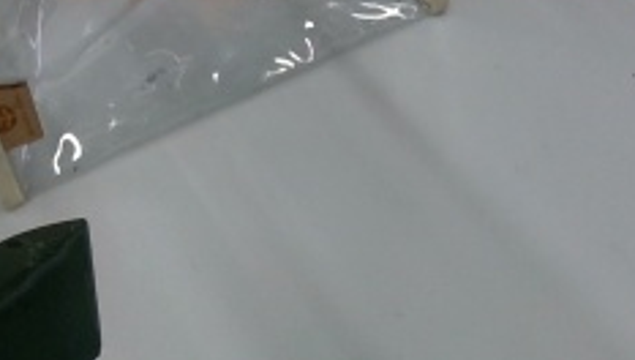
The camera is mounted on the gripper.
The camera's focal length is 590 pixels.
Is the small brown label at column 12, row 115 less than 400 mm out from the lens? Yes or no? yes
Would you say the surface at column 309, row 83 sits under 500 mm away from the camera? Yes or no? yes
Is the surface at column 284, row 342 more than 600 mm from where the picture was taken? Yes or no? no
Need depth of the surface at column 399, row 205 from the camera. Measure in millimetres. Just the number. 274
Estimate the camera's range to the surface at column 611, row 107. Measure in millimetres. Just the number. 304
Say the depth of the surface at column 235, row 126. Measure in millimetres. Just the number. 294
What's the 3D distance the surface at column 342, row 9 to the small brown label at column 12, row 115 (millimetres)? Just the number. 178
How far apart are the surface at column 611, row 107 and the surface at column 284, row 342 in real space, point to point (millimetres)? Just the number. 205
